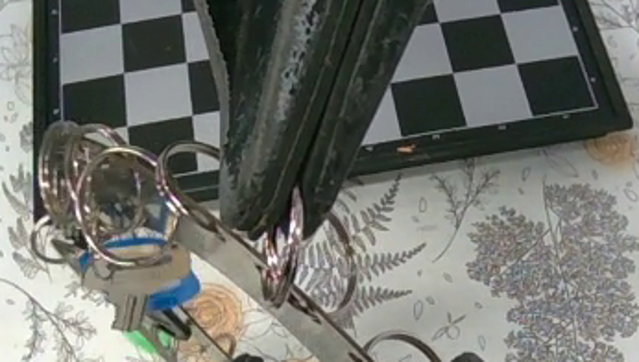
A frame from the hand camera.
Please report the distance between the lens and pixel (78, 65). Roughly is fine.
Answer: About 47 centimetres.
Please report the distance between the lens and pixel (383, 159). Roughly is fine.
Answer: About 42 centimetres.
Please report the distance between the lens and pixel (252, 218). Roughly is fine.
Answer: About 13 centimetres.
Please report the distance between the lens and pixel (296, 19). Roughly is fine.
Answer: About 12 centimetres.
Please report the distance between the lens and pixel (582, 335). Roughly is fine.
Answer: About 39 centimetres.
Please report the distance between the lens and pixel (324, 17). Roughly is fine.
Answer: About 12 centimetres.
